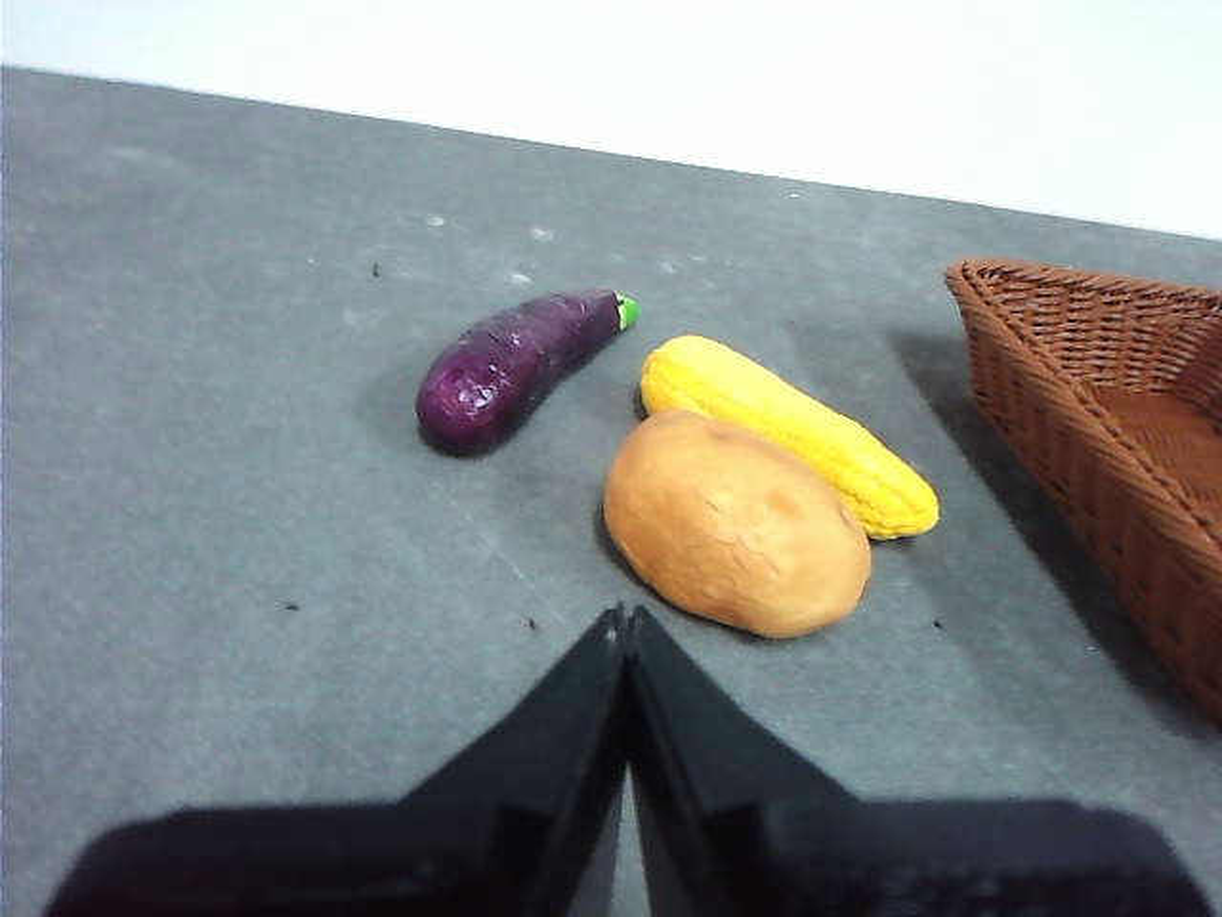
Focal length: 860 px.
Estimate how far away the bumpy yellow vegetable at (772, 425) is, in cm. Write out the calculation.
Actual span ≈ 13.2 cm
Opposite edges: (650, 357), (936, 518)
Span in pixels = √((936 − 650)² + (518 − 357)²) = 328 px
Distance from the camera = focal length × actual span ÷ span in pixels = 860 × 13.2 ÷ 328 = 34.6 cm
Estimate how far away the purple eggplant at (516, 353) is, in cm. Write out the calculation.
Actual span ≈ 4.0 cm
Opposite edges: (486, 319), (550, 390)
Span in pixels = √((550 − 486)² + (390 − 319)²) = 96 px
Distance from the camera = focal length × actual span ÷ span in pixels = 860 × 4.0 ÷ 96 = 35.8 cm
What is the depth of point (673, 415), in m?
0.297
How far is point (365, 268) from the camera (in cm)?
45.9
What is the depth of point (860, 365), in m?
0.475
